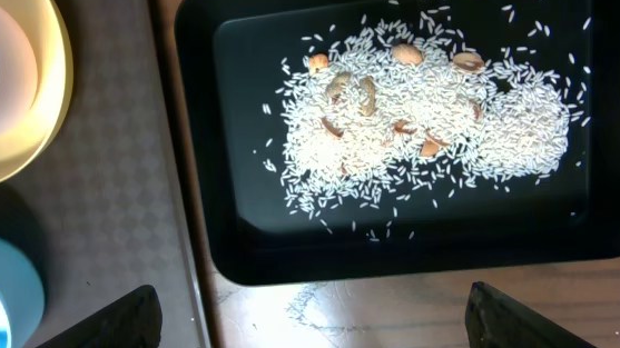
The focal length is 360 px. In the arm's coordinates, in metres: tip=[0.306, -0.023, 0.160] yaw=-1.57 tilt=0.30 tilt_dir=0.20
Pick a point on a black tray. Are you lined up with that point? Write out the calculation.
Black tray: at (244, 23)
Going straight down, the gripper lands at: (321, 201)
Offset right in the image ≈ -0.055 m
Offset up in the image ≈ 0.122 m
Image right, in the arm's axes = (cos(yaw), sin(yaw)) = (cos(-1.57), sin(-1.57)) = (0.001, -1.000)
Image up, in the arm's axes = (-sin(yaw), cos(yaw)) = (1.000, 0.001)
Move = offset right · image right + offset up · image up = -0.055 · (0.001, -1.000) + 0.122 · (1.000, 0.001) = (0.122, 0.055) m
Target = tip + move = (0.306, -0.023) + (0.122, 0.055) = (0.428, 0.032) m
Distance to move = √(0.122² + 0.055²) = 0.134 m
Lined up (within 0.02 m)? 0.134 ≥ 0.02, so no
